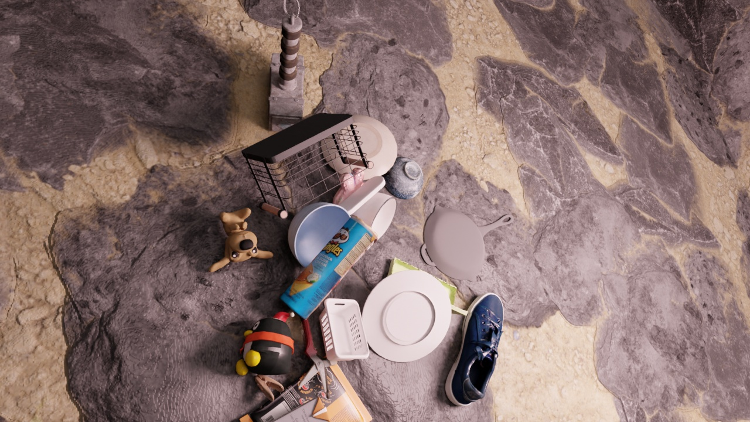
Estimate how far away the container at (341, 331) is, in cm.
110.2
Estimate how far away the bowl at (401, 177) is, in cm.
136.2
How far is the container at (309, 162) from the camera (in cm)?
113.6
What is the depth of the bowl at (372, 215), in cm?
123.9
